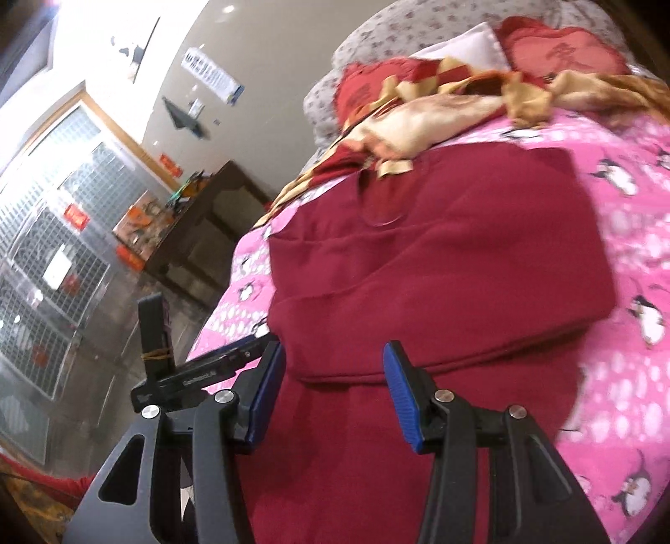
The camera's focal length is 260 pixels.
Depth reading at point x=168, y=214? Answer in a sentence.
The depth of point x=168, y=214 is 1609 millimetres.

Please identify which of point x=489, y=297 and point x=170, y=362 is nearest the camera. Answer in a sentence.
Of point x=489, y=297 and point x=170, y=362, nearest the camera position is point x=489, y=297.

what depth is point x=480, y=244 at
Answer in a sentence.
From the lens, point x=480, y=244 is about 176 millimetres away.

Is point x=369, y=395 nearer to the camera than point x=348, y=343, or the other way round? Answer in a sentence.
Of point x=348, y=343 and point x=369, y=395, the camera is closer to point x=369, y=395.

Where along the depth axis is point x=442, y=153, counting from the camera? Answer in a sentence.
From where the picture was taken, point x=442, y=153 is about 246 millimetres away.

Work out how far point x=442, y=153 is from point x=348, y=343. Answer in a sentence.
Point x=348, y=343 lies at a distance from point x=442, y=153 of about 230 millimetres.

